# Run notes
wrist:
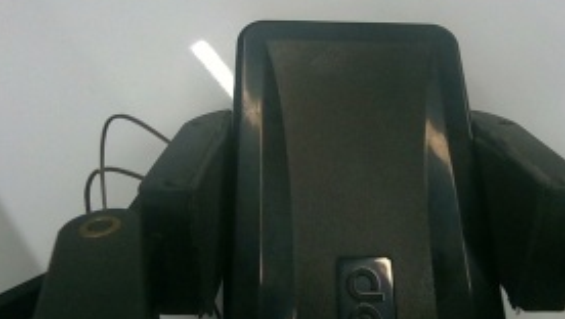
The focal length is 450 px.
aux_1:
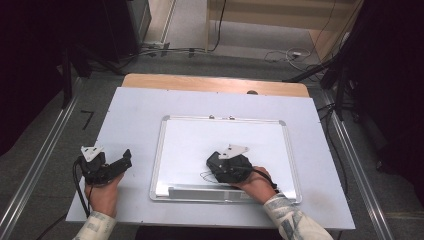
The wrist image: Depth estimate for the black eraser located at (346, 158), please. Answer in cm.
about 8.7cm
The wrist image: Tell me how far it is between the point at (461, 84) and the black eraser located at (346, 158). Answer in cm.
about 3.2cm
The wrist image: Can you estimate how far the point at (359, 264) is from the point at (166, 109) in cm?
about 8.5cm
